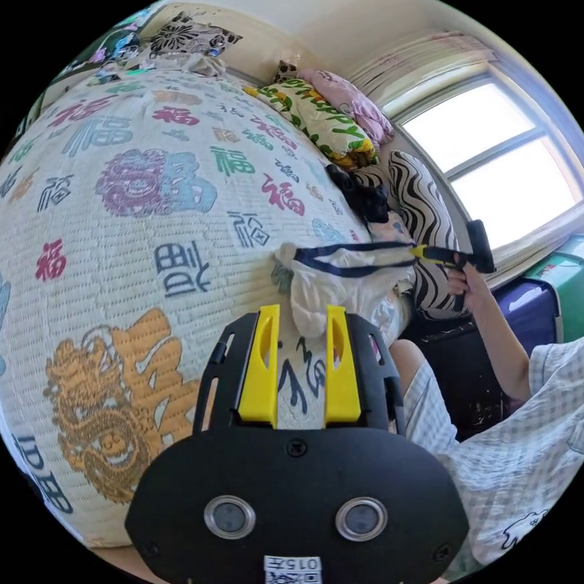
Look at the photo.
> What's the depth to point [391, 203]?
978 mm
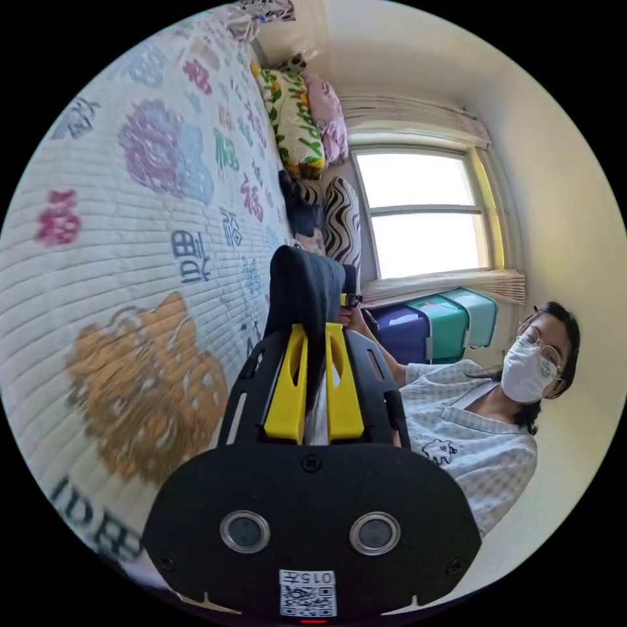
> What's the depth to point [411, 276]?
1648 mm
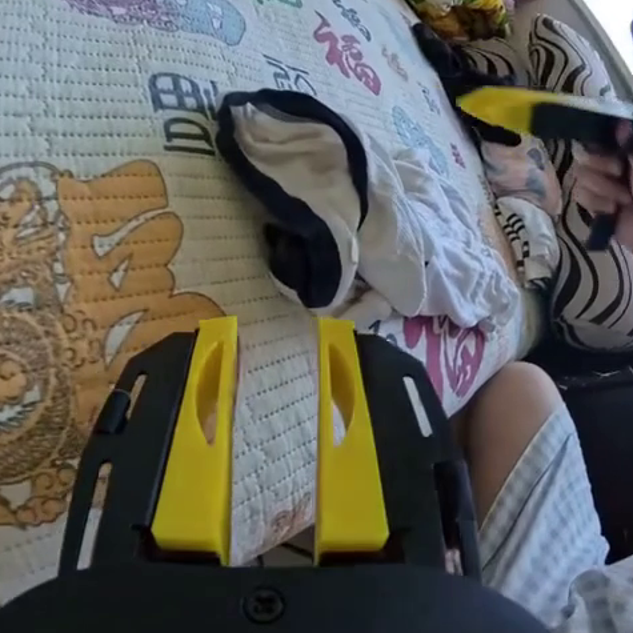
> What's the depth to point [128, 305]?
182 mm
